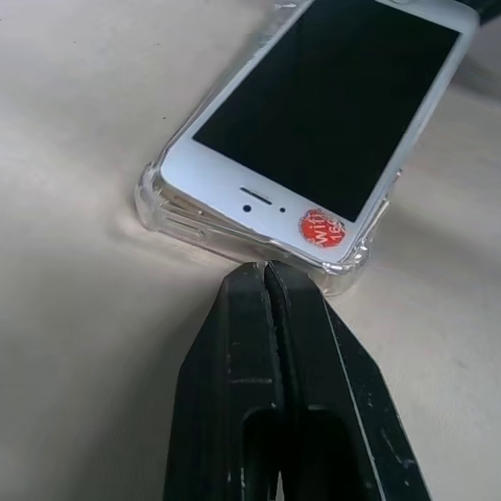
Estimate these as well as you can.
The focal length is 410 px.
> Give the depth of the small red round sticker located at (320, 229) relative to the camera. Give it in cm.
The camera is 10.4cm from the small red round sticker located at (320, 229).
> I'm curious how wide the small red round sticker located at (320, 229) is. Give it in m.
About 0.011m.
